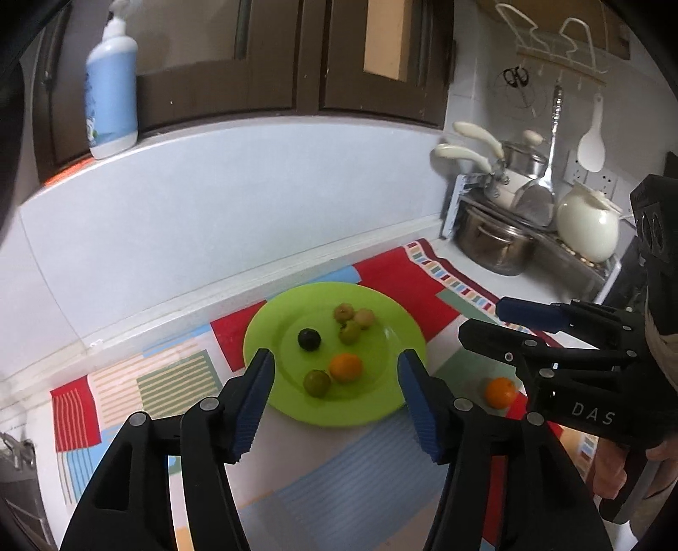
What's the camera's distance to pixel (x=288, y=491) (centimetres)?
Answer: Around 18.0 centimetres.
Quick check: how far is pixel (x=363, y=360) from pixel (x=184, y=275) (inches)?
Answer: Straight line: 9.5 inches.
